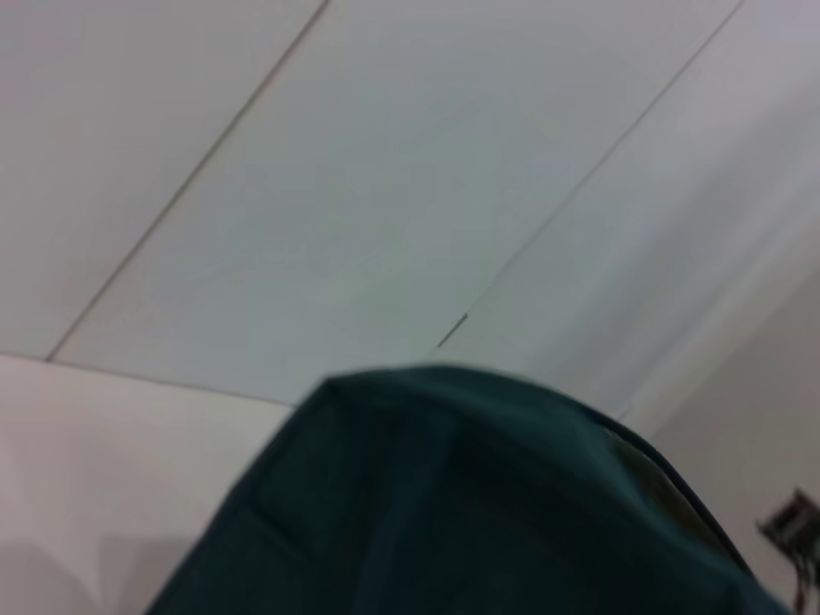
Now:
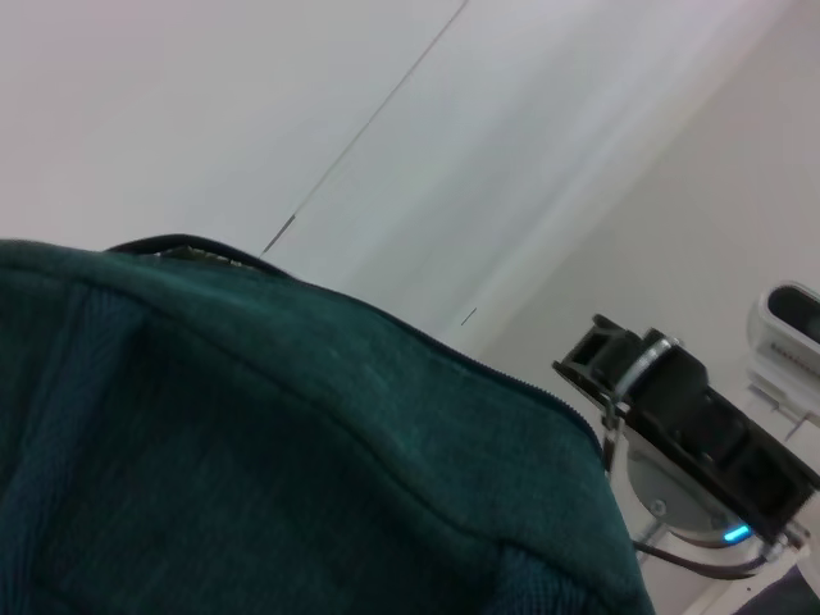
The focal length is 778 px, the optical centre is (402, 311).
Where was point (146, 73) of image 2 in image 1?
[359, 201]
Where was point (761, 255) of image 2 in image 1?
out of view
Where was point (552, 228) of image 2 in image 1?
[714, 330]
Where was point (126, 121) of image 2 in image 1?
[339, 239]
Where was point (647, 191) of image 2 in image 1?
[817, 294]
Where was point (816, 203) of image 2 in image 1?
out of view
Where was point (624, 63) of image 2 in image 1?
[790, 171]
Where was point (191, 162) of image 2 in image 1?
[385, 271]
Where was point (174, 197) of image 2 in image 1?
[369, 301]
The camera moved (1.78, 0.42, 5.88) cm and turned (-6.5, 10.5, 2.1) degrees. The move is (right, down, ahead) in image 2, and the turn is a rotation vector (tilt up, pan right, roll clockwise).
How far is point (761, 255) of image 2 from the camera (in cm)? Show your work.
Match in image 1: out of view, so can't triangulate
Estimated depth ≈ 167.8 cm
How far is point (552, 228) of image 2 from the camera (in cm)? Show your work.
Match in image 1: (714, 330)
Lens distortion: small
Without the rotation = (714, 330) rotated by (6.5, -10.5, -2.1) degrees = (558, 234)
Shift in x = 558 - 552 = 6 px, too small to triangulate
Estimated depth ≈ 143.3 cm
